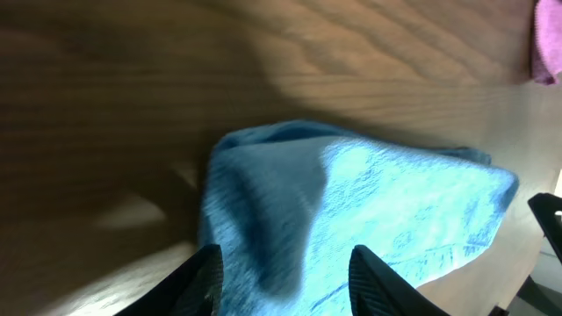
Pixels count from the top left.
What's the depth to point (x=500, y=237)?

42.6 cm.

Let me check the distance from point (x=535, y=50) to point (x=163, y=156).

40.8 cm.

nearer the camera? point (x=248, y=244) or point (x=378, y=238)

Point (x=248, y=244).

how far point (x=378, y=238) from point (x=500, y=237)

38.5 cm.

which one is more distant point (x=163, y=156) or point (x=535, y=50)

Point (x=535, y=50).

